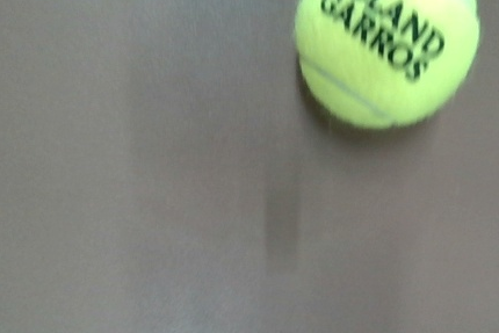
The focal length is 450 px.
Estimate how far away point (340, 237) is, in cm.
21.5
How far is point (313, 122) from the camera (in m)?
0.204
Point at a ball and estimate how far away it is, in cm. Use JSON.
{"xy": [388, 29], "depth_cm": 14.4}
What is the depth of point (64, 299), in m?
0.205
